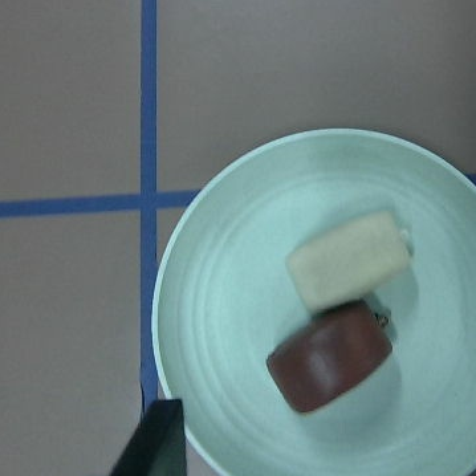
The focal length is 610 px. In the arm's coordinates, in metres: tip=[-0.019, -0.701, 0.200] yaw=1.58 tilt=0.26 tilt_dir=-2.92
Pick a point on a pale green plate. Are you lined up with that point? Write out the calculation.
Pale green plate: at (391, 444)
Going straight down, the gripper lands at: (362, 352)
Gap right in the picture ≈ 0.015 m
Gap up in the picture ≈ -0.052 m
Picture right, in the arm's axes = (cos(yaw), sin(yaw)) = (cos(1.58), sin(1.58)) = (-0.009, 1.000)
Picture up, in the arm's axes = (-sin(yaw), cos(yaw)) = (-1.000, -0.009)
Move = gap right * picture right + gap up * picture up = 0.015 * (-0.009, 1.000) + (-0.052) * (-1.000, -0.009) = (0.052, 0.015) m
Goal = tip + move = (-0.019, -0.701) + (0.052, 0.015) = (0.033, -0.686) m
Distance to move = sqrt(0.052^2 + 0.015^2) = 0.054 m
Lined up (within 0.02 m)? 0.054 >= 0.02, so no
